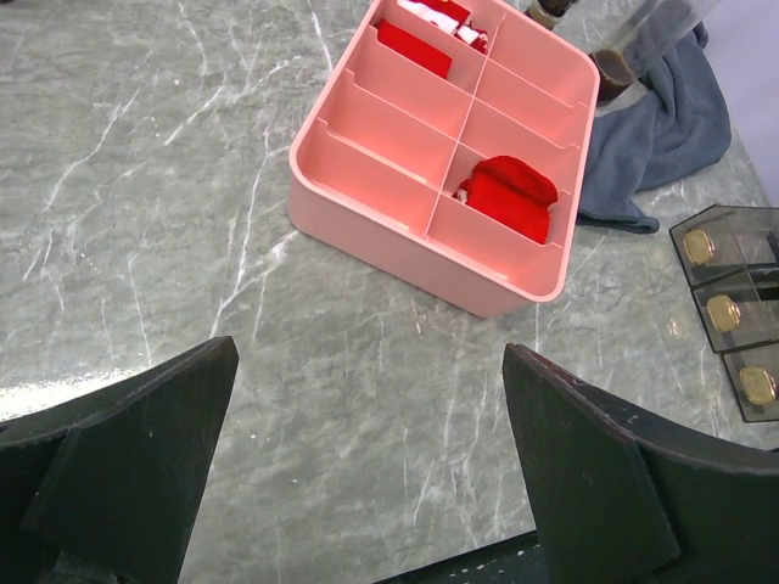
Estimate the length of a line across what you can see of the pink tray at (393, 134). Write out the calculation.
Actual span ~ 23.4 cm
Edge pixels: (328, 80), (577, 201)
Apparent span = sqrt((577 - 328)**2 + (201 - 80)**2) = 277 px
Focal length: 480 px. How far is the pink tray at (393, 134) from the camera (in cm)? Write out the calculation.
Depth = focal length * actual span / apparent span = 480 * 23.4 / 277 = 40.5 cm
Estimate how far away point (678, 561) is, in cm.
6.3
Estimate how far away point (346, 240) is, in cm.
39.1
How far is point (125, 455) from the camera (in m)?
0.09
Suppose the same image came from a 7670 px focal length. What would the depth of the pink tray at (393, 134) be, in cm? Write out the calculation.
Depth = focal length * actual span / apparent span = 7670 * 23.4 / 277 = 647.9 cm
